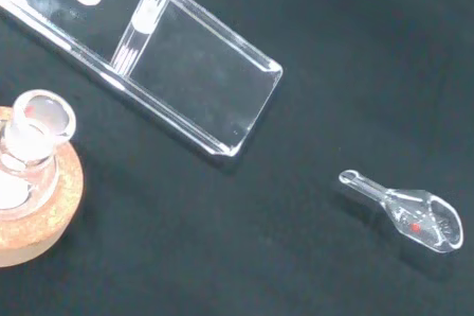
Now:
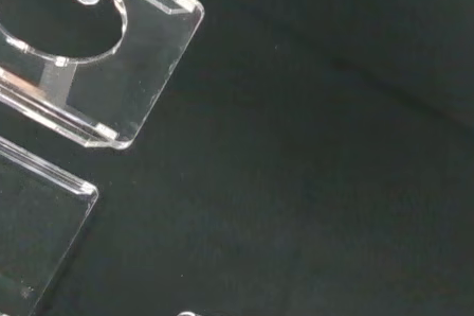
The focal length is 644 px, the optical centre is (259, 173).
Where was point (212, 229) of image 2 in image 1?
[362, 117]
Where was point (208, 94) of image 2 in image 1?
[358, 14]
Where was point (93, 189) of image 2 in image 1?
[278, 68]
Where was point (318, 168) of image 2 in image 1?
[443, 87]
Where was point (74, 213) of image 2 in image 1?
[265, 83]
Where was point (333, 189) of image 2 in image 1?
[455, 106]
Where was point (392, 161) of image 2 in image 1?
out of view
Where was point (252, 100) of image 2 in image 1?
[391, 24]
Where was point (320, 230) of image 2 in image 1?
[444, 135]
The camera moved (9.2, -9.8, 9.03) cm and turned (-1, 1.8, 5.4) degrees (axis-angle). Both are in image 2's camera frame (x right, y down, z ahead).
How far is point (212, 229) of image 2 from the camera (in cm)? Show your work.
In image 1: (362, 117)
Lens distortion: small
Without the rotation = (362, 117) rotated by (1, -1.8, -5.4) degrees = (335, 97)
Shift in y = 97 - 229 = -132 px
Pixels from centre = 97 - 173 = -76 px
Depth = (focal length * move down - pixels from centre * move ahead) / shift = (644 * (-9.8) - (-76) * 9.03) / (-132) = (-6311.2 - (-686.28)) / (-132) = -5624.92 / (-132) = 42.6 cm
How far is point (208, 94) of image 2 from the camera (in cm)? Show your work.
In image 1: (358, 14)
Lens distortion: small
Without the rotation = (358, 14) rotated by (1, -1.8, -5.4) degrees = (322, -5)
Shift in x = 322 - 208 = 114 px
Pixels from centre = 322 - 259 = 63 px
Depth = (focal length * move right - pixels from centre * move ahead) / shift = (644 * 9.2 - 63 * 9.03) / 114 = (5924.8 - 568.89) / 114 = 5355.91 / 114 = 47.0 cm
